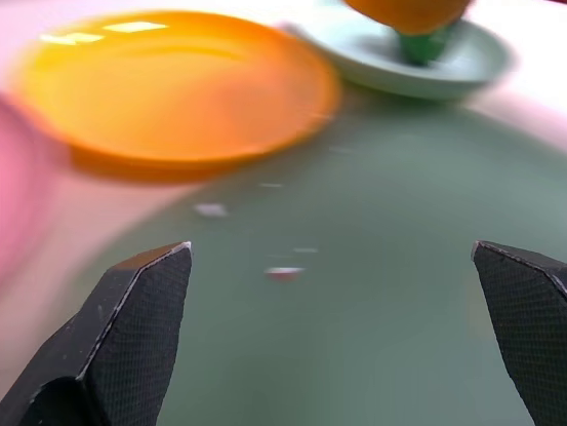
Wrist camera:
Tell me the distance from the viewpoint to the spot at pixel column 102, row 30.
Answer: 12.2 in
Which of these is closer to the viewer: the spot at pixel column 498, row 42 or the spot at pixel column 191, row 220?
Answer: the spot at pixel column 191, row 220
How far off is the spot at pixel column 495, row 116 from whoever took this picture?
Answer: 12.1 in
